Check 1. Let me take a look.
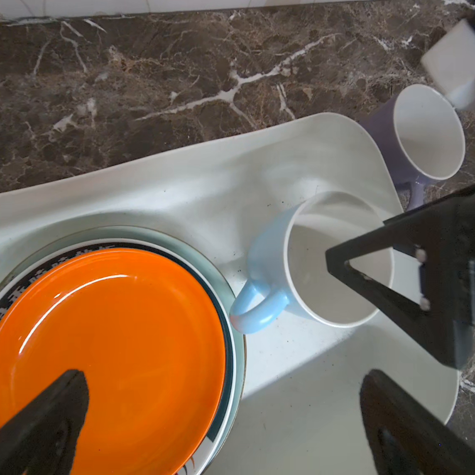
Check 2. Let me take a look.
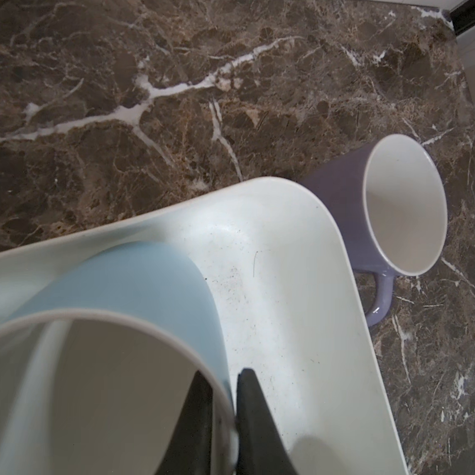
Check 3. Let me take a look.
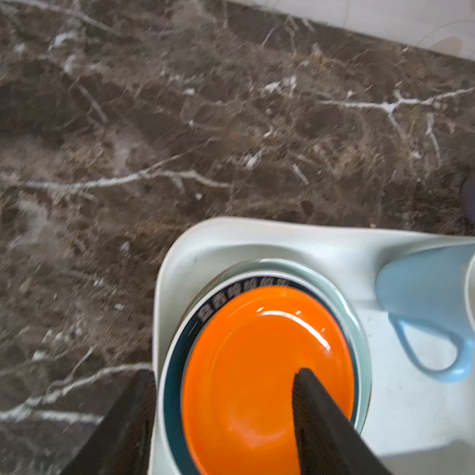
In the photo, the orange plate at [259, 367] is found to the right of the gripper.
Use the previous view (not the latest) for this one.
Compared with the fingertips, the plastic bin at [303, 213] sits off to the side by five centimetres to the right.
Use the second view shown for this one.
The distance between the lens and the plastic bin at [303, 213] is seventeen centimetres.
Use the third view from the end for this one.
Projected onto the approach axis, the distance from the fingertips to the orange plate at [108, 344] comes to eight centimetres.
